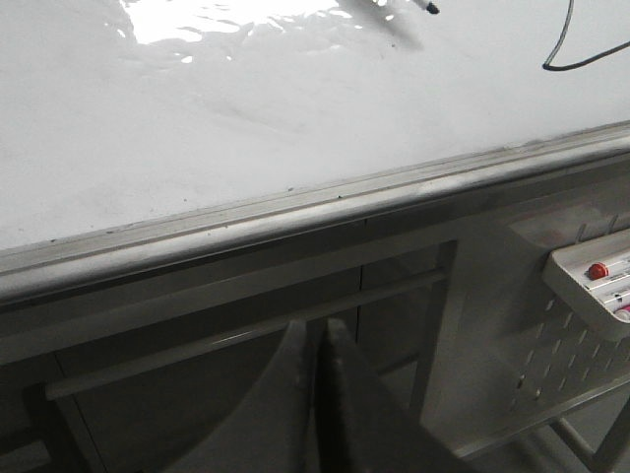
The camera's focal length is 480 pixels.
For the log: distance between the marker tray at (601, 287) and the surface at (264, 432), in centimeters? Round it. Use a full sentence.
Going straight from the marker tray at (601, 287) to the surface at (264, 432) covers 43 centimeters.
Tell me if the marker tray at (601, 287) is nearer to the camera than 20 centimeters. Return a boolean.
False
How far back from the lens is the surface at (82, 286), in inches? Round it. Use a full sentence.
The surface at (82, 286) sits 9 inches from the camera.
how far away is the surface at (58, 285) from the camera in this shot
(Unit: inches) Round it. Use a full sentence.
The camera sees the surface at (58, 285) at a depth of 8 inches.
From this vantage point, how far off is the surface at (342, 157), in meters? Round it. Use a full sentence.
The surface at (342, 157) appears at a camera distance of 0.26 meters.
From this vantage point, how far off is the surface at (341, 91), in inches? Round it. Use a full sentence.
Looking through the camera, the surface at (341, 91) is about 10 inches away.
